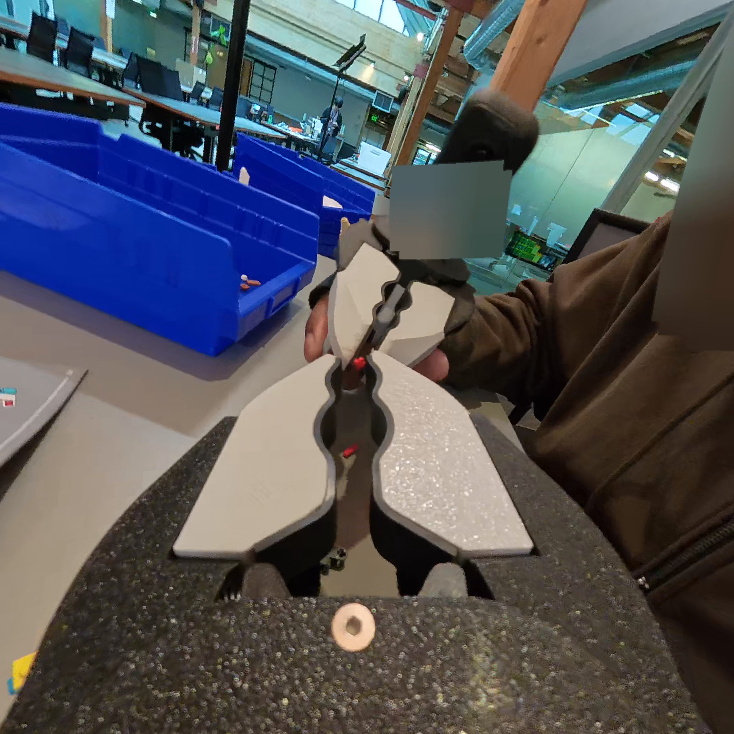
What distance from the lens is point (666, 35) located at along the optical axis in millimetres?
2724

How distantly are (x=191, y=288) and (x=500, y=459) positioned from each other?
0.256 metres

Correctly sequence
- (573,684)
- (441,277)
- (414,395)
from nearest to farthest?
(573,684)
(414,395)
(441,277)

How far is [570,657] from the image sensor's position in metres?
0.046

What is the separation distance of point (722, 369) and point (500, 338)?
0.185 metres

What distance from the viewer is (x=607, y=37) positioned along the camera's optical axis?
328.6 centimetres

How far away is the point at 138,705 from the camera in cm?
4.0

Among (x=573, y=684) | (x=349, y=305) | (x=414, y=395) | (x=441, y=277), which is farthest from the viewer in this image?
(x=441, y=277)

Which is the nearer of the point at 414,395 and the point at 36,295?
the point at 414,395

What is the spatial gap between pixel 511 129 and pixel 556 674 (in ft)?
0.736

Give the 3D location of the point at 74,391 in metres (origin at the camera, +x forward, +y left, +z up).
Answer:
(0.220, 0.186, -0.016)

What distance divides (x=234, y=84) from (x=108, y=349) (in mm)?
1443

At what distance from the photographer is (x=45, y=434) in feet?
0.623

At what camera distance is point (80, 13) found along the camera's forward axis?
4913 mm

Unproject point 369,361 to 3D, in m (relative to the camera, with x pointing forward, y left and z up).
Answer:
(0.120, 0.000, 0.002)

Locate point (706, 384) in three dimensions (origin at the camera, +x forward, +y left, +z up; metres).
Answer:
(0.259, -0.238, -0.013)

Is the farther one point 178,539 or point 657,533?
point 657,533

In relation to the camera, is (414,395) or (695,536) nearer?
(414,395)

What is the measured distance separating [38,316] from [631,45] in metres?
4.366

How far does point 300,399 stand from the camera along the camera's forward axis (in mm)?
101

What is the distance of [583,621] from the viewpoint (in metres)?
0.053

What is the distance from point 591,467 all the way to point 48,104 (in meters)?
2.990

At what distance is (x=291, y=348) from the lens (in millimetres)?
360
